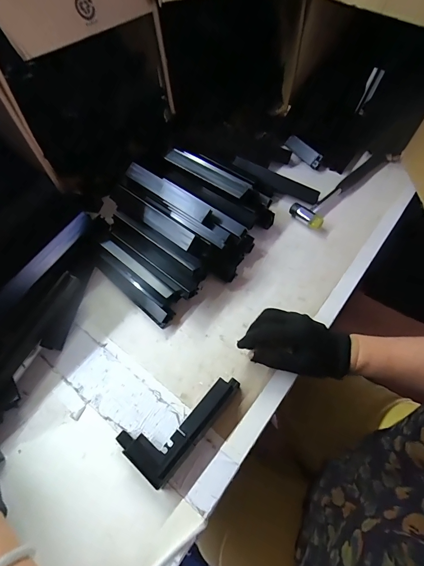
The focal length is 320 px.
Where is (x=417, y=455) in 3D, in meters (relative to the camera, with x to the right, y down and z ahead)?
(0.173, 0.146, 0.272)

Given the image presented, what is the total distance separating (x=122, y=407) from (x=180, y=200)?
1.011 feet

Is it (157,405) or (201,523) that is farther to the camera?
(157,405)

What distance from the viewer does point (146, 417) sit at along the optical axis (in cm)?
41.9

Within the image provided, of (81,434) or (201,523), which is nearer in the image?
(201,523)

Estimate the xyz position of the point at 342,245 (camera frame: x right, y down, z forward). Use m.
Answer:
(0.226, -0.065, 0.557)

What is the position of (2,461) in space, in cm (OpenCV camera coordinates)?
(-25.6, 21.7, 39.2)

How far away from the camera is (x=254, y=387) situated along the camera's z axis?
42.9 cm

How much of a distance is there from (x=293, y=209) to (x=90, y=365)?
41.8 cm

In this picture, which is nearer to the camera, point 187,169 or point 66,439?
point 66,439

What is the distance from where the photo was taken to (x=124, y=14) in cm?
49.6

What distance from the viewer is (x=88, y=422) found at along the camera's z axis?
1.375 ft

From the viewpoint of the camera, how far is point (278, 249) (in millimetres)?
541

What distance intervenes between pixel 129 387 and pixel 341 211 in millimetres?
459

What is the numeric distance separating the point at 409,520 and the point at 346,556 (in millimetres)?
52

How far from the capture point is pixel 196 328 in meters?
0.478

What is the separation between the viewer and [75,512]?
36.6 centimetres

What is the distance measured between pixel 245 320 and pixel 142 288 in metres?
0.160

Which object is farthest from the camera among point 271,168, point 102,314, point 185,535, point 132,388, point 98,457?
point 271,168

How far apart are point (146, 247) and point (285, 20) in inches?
18.59

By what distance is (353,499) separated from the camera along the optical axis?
0.325 m

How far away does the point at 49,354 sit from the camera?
47.0cm

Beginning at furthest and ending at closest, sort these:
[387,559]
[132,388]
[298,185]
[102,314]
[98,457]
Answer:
1. [298,185]
2. [102,314]
3. [132,388]
4. [98,457]
5. [387,559]
